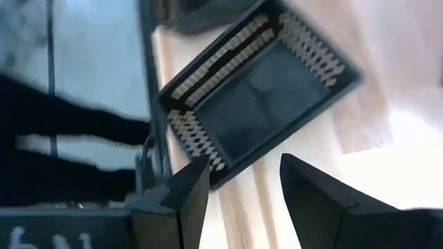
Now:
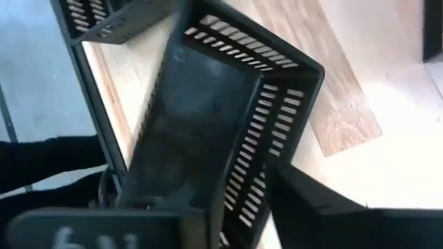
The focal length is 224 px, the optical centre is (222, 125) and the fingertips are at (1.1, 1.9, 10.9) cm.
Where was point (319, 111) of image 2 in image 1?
[344, 113]
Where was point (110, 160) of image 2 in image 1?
[155, 132]
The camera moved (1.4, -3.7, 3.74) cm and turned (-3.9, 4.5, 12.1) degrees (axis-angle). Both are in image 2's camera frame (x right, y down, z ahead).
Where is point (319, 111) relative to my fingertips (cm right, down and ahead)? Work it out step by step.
In image 1: (344, 113)
Lens distortion: small
Corrected for the turn = (344, 113) rotated by (3.9, -4.5, -12.1) degrees = (317, 76)
Parallax in y = 76 - 111 = -35 px
Pixels from centre = 76 - 125 = -49 px
Depth = (focal length * move down - pixels from centre * move ahead) / parallax = (224 * (-3.7) - (-49) * 3.74) / (-35) = (-828.8 - (-183.26)) / (-35) = -645.54 / (-35) = 18.4 cm
Right of the camera = (x - centre x) * depth / focal length = (319 - 222) * 18.4 / 224 = 8.0 cm
Down from the camera = (y - centre y) * depth / focal length = (111 - 125) * 18.4 / 224 = -1.1 cm
From the fingertips = (right, down, depth) - fingertips = (8.0, -1.1, 18.4) - (1.1, 1.9, 10.9) = (6.9, -3.0, 7.5) cm
If I closed now, would that point be between the fingertips? no
